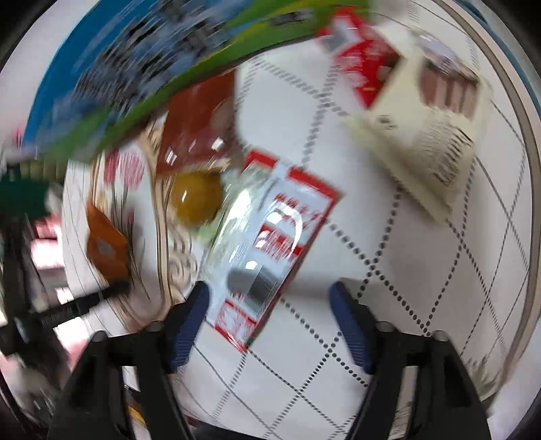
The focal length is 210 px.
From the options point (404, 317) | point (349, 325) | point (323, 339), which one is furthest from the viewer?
point (323, 339)

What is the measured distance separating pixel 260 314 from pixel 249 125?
0.128 m

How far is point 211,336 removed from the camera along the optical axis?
0.155m

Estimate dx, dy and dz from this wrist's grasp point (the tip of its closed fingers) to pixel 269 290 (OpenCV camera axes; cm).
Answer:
(-0.1, 0.3, 0.2)

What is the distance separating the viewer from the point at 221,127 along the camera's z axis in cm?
13.4

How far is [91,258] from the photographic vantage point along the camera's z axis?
134mm

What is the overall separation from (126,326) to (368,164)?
322 millimetres

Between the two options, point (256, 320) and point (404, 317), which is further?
point (256, 320)

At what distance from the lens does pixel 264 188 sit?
0.130m

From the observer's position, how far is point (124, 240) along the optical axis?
17.1cm

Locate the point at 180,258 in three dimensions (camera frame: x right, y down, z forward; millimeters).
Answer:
(-72, 23, 157)

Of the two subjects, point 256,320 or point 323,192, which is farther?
point 256,320

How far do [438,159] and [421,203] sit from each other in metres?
0.029

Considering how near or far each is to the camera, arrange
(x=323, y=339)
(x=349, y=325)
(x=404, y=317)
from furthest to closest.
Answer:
1. (x=323, y=339)
2. (x=404, y=317)
3. (x=349, y=325)

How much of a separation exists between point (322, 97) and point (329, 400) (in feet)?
0.700

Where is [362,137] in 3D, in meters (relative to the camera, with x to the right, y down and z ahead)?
(0.052, -0.051, 0.100)

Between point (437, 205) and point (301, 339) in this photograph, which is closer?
point (437, 205)

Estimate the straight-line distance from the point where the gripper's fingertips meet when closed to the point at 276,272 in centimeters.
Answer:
1.0

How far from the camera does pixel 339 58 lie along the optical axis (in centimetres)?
10.0

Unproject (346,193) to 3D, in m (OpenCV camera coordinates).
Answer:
(0.042, -0.020, 0.109)

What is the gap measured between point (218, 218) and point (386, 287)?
0.117m

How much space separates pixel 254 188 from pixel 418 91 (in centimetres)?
12.6

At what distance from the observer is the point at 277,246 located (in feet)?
0.420

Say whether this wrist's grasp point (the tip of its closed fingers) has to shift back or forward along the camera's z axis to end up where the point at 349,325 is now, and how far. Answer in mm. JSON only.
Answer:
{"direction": "back", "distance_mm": 56}

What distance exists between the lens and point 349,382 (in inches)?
4.37

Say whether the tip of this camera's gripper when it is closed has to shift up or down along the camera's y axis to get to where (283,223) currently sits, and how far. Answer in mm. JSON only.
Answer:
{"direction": "up", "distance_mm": 40}

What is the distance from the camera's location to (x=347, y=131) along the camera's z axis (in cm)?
10.4
